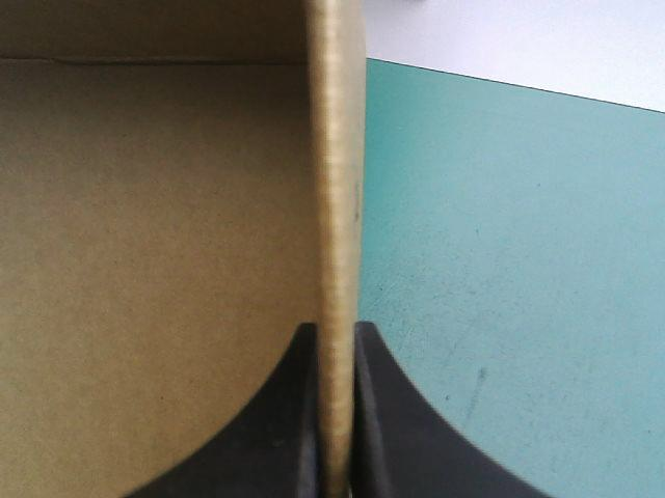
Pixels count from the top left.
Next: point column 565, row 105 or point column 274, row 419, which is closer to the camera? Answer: point column 274, row 419
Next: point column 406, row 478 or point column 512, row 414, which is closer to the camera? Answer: point column 406, row 478
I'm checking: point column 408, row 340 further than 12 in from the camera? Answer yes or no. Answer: Yes
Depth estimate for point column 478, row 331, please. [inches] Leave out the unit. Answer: 18.6
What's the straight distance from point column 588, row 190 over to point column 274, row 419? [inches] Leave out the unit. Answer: 21.3
